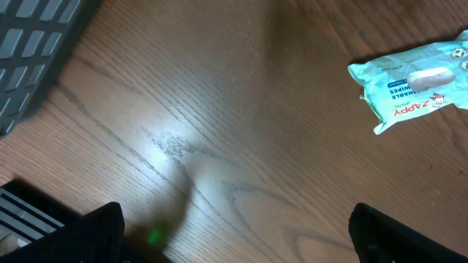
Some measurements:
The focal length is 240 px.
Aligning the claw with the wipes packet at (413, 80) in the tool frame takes 7.1 in to the right and 0.6 in up.
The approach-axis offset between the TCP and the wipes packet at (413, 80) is 6.6 in.
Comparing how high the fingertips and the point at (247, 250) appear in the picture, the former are higher.
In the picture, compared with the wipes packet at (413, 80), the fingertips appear lower.
